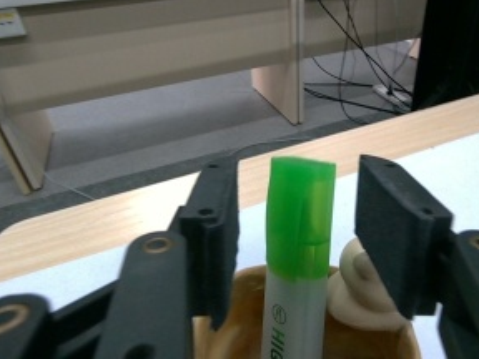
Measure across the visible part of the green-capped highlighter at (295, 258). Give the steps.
Physical span ≈ 1.6 cm
Endpoints: (266, 257), (328, 261)
Span in the image = √((328 − 266)² + (261 − 257)²) = 62 px
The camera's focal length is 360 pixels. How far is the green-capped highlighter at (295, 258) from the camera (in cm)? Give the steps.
Distance from the camera = focal length × physical span ÷ span in the image = 360 × 1.6 ÷ 62 = 9.3 cm
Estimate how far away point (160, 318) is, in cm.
5.2
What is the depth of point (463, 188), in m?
0.299
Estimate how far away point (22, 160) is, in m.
1.416
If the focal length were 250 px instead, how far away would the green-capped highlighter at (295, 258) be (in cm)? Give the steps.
Distance from the camera = focal length × physical span ÷ span in the image = 250 × 1.6 ÷ 62 = 6.5 cm
